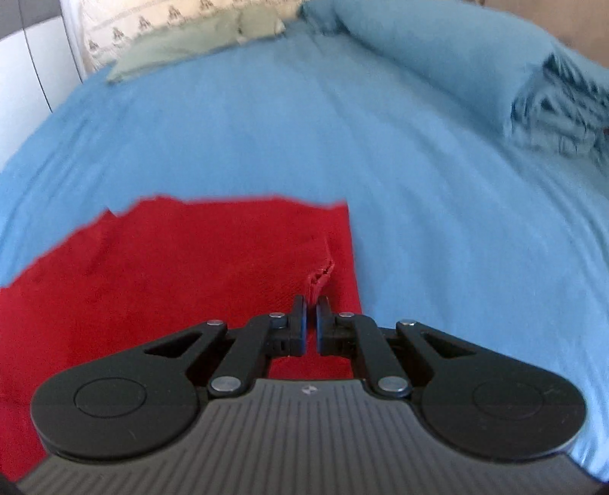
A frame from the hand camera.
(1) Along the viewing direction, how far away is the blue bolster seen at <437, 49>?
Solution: 0.393 metres.
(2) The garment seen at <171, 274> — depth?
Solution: 0.205 metres.
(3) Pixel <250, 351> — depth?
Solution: 0.071 metres.
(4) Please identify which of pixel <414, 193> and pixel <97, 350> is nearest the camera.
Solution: Pixel <97, 350>.
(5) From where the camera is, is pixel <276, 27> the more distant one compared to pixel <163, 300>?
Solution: Yes.
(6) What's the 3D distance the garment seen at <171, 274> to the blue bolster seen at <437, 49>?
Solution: 0.527 metres.
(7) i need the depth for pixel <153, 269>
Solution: 0.208 metres.
